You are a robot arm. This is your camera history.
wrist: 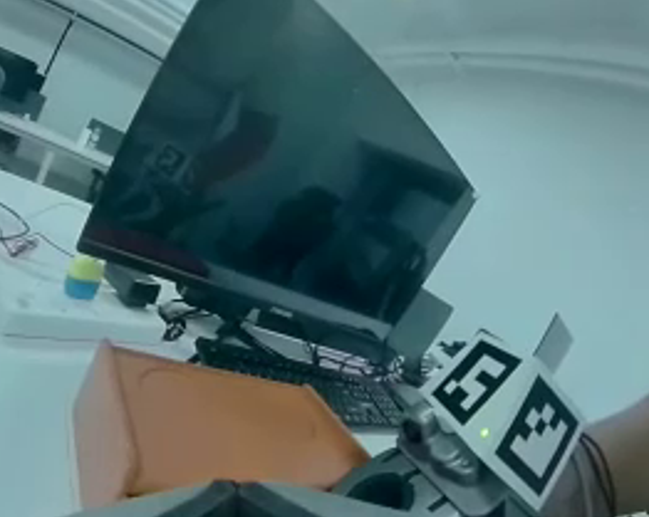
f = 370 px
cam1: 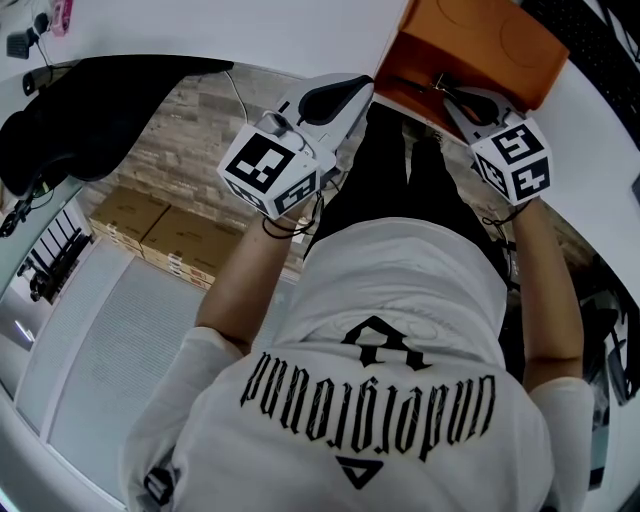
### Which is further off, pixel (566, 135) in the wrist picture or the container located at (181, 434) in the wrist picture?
pixel (566, 135) in the wrist picture

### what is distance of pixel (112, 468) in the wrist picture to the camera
0.6 ft

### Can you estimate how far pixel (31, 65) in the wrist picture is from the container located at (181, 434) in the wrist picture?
10.9 ft

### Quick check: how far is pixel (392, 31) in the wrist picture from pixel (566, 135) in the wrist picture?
6.6 ft

